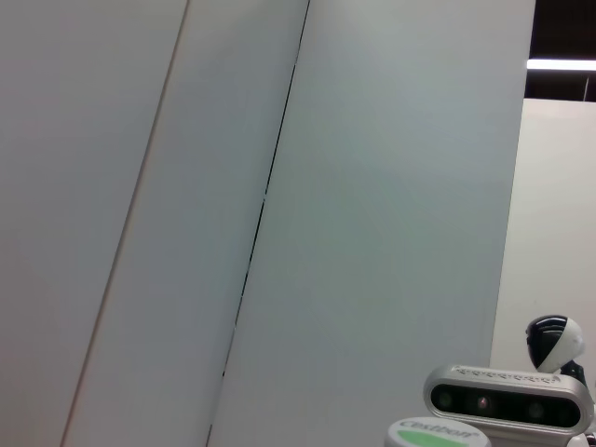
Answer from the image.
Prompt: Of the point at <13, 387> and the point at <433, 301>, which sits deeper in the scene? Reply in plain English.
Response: The farther one is the point at <433, 301>.

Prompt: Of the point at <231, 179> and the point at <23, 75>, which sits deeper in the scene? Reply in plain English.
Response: The farther one is the point at <231, 179>.

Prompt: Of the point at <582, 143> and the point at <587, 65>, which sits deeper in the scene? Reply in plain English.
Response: The farther one is the point at <587, 65>.

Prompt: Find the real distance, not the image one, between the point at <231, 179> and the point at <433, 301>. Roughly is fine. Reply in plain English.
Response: Around 35 centimeters.

